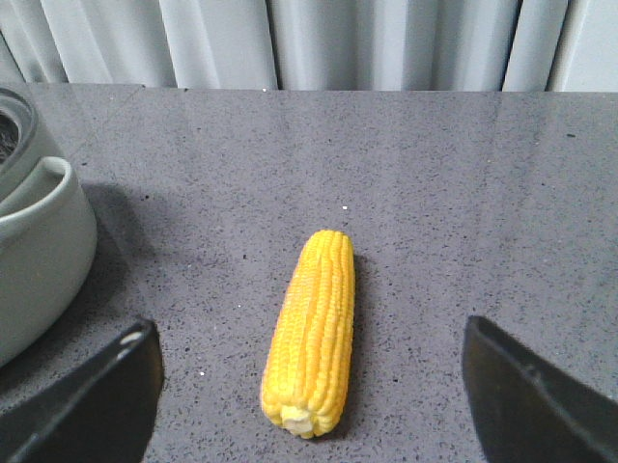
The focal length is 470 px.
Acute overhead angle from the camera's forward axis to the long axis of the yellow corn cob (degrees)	14°
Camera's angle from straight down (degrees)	48°
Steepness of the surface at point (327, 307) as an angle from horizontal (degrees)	20°
